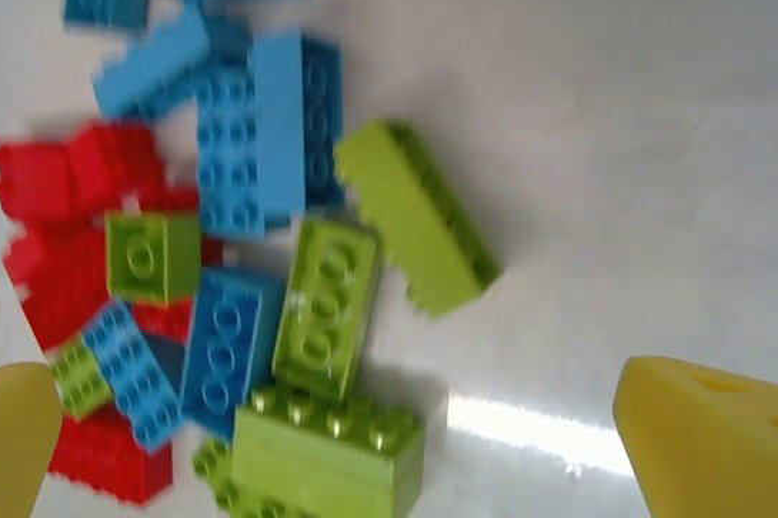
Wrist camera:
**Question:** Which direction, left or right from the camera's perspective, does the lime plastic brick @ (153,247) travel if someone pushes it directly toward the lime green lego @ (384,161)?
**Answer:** Right.

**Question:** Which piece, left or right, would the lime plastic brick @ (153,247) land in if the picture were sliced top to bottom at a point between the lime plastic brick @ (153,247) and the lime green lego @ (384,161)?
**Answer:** Left.

